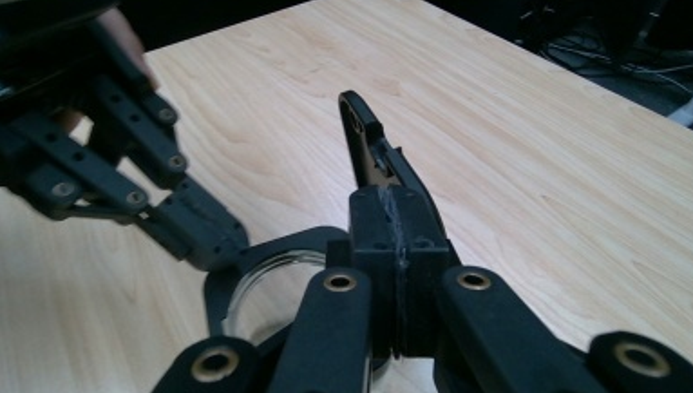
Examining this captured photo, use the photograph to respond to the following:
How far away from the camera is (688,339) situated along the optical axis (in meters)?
0.24

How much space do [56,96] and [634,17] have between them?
187.5 cm

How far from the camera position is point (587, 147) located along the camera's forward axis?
13.83 inches

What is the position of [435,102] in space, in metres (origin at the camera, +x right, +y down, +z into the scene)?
(0.090, -0.096, 0.398)

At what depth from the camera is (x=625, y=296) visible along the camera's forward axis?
258 mm

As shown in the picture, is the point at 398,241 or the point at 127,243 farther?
the point at 127,243

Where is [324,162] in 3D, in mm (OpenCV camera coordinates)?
(-19, -30, 344)

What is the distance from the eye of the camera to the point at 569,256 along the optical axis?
27.8 cm

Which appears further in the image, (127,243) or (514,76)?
(514,76)

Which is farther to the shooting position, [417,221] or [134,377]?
[134,377]

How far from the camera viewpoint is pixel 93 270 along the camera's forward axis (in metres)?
0.28

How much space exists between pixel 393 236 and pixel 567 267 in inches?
9.39

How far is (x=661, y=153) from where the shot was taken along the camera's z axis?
0.34m

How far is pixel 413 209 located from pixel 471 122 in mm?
311

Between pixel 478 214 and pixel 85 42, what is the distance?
0.866ft

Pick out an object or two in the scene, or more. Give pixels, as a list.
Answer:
- hinged black lid (362, 131)

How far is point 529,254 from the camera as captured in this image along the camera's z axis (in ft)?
0.92

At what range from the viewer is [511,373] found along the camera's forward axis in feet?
0.17
